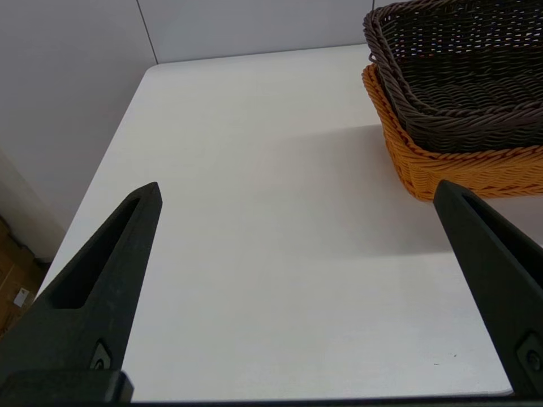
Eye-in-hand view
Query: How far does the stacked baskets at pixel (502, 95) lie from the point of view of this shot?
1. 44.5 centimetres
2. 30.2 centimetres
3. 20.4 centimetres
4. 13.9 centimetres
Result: 1
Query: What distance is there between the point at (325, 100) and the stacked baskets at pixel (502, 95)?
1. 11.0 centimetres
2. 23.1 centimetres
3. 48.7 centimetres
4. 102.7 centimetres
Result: 2
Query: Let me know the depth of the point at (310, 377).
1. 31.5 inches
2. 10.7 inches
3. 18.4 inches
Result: 2
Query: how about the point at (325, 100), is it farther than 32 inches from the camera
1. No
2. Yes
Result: 1
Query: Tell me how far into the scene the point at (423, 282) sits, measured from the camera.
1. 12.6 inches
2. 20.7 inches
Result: 1
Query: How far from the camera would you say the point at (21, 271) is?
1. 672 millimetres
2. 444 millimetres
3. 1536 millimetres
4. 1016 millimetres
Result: 4
